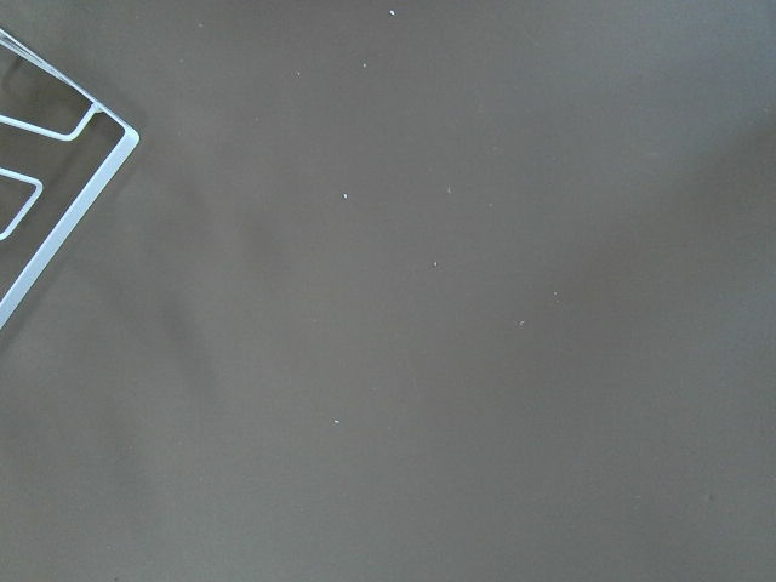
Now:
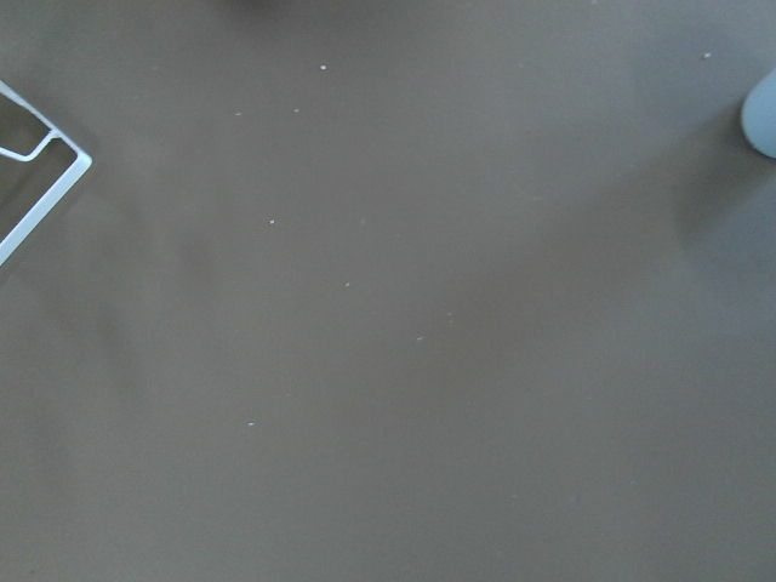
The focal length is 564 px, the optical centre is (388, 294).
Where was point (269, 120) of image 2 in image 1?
[335, 77]
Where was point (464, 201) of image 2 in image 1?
[565, 160]
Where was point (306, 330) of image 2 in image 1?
[389, 316]
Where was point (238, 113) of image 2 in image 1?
[298, 71]
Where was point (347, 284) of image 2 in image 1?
[433, 262]
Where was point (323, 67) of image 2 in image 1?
[392, 12]
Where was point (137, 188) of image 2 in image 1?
[192, 165]
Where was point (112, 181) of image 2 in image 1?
[163, 158]
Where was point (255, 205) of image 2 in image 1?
[324, 177]
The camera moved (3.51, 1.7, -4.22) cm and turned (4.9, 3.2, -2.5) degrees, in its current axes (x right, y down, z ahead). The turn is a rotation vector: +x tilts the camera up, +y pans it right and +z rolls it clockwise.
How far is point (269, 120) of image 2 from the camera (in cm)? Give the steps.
In image 1: (335, 77)
Lens distortion: small
Corrected for the turn = (335, 77) rotated by (-4.9, -3.2, 2.5) degrees = (313, 127)
Disparity in x = 313 − 269 = 44 px
Pixels from centre = 313 − 388 = -75 px
Depth = (focal length × move right − pixels from centre × move ahead) / disparity = (564 × 3.51 − (-75) × (-4.22)) / 44 = (1979.64 − 316.5) / 44 = 1663.14 / 44 = 37.8 cm
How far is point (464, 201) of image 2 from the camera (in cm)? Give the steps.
In image 1: (565, 160)
Lens distortion: small
Corrected for the turn = (565, 160) rotated by (-4.9, -3.2, 2.5) degrees = (533, 219)
Disparity in x = 533 − 464 = 69 px
Pixels from centre = 533 − 388 = 145 px
Depth = (focal length × move right − pixels from centre × move ahead) / disparity = (564 × 3.51 − 145 × (-4.22)) / 69 = (1979.64 − (-611.9)) / 69 = 2591.54 / 69 = 37.6 cm
